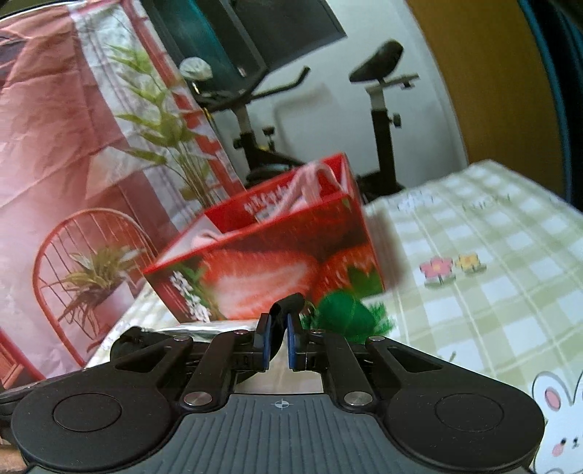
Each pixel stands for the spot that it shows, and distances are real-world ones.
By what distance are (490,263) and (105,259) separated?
0.851 m

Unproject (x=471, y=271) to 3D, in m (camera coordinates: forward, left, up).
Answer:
(0.243, -0.211, -0.019)

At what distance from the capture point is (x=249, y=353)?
0.290ft

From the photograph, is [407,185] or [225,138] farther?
[225,138]

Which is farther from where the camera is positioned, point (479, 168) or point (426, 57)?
point (426, 57)

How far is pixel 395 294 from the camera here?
0.926ft

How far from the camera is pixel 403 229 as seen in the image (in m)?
0.384

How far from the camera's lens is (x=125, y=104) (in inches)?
28.77

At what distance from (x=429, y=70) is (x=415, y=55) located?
10.5 cm

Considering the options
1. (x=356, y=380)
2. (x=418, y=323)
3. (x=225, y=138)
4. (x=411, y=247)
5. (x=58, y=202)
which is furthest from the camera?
(x=225, y=138)

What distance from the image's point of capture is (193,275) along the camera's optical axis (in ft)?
1.103

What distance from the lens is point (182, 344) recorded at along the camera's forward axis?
83mm

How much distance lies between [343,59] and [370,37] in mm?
174

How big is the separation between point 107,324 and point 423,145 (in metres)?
1.402

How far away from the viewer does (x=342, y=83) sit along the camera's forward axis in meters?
1.051

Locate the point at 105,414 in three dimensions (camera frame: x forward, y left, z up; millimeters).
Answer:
(43, 38, -35)

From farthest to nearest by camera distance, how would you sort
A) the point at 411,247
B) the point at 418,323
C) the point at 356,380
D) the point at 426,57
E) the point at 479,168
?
1. the point at 426,57
2. the point at 479,168
3. the point at 411,247
4. the point at 418,323
5. the point at 356,380

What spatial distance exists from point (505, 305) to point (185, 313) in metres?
0.402

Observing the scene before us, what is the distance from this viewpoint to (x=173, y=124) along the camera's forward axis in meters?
0.893

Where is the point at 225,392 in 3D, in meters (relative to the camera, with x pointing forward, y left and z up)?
(0.060, 0.013, -0.034)

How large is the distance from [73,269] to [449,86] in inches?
41.35

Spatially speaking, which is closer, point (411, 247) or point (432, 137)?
point (411, 247)

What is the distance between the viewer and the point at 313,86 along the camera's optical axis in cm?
111.6
